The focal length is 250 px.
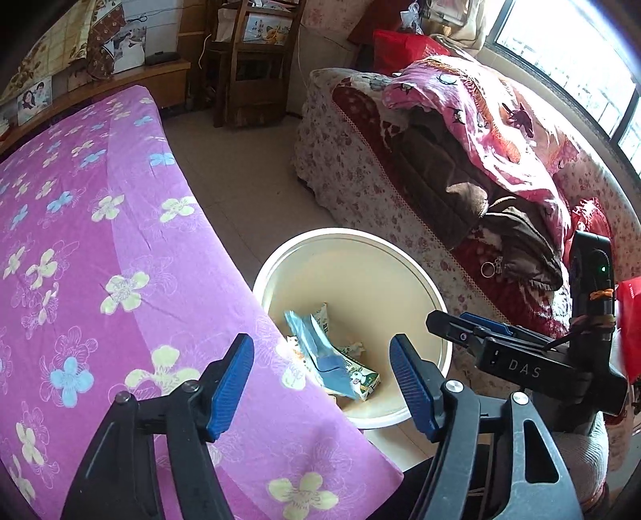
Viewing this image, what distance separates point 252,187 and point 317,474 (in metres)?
0.942

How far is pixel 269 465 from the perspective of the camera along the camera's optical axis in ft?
0.351

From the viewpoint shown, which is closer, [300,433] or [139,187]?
[300,433]

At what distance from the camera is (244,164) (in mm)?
964

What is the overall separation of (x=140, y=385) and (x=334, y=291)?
1.174 feet

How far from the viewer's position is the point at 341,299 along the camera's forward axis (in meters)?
0.457

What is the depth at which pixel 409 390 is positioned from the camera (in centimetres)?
8.6

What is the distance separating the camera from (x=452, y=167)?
1.467ft

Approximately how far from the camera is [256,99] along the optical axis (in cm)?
103.3

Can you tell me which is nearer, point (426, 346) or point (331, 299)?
point (426, 346)

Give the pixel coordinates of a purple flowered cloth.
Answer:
(100, 239)

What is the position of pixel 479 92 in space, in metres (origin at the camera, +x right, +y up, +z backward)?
(0.393, 0.450, -0.382)

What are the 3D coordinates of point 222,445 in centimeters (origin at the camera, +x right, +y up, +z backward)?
(-5.5, -9.7, -10.7)

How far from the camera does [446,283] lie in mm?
558

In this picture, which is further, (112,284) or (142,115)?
(142,115)

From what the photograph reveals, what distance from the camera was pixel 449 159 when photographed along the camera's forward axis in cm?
44.4

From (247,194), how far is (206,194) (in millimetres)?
158

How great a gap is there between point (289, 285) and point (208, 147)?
1011 mm
